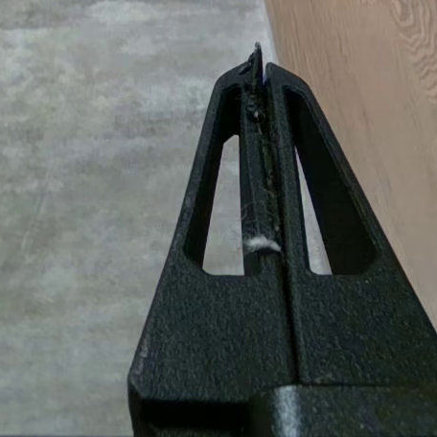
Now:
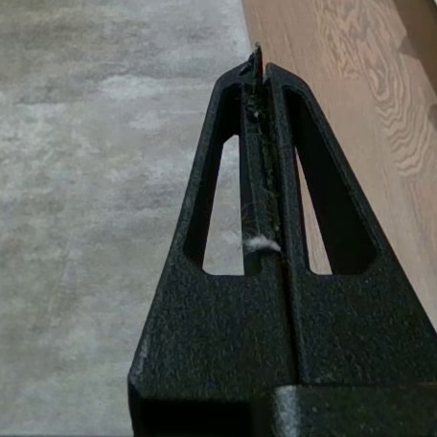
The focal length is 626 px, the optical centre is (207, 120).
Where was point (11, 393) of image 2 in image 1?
out of view
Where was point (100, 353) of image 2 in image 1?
[81, 294]
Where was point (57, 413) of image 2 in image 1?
[27, 362]
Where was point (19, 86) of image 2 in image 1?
out of view
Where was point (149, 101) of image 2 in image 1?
[142, 26]
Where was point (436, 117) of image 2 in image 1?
out of view
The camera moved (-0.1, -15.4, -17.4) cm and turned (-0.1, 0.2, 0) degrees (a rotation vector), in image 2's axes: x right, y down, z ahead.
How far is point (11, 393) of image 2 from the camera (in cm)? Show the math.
Match in image 1: out of view, so can't triangulate
Estimated depth ≈ 105.9 cm
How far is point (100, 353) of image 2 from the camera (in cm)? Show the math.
Match in image 1: (81, 294)
Lens distortion: small
Without the rotation = (81, 294) rotated by (0.1, -0.2, 0) degrees = (79, 293)
Parallax in y = 293 - 353 = -60 px
Pixels from centre = 293 - 120 = 173 px
Depth = (focal length × move down - pixels from centre × move ahead) / parallax = (626 × (-15.4) - 173 × (-17.4)) / (-60) = (-9640.4 - (-3010.2)) / (-60) = -6630.2 / (-60) = 110.5 cm
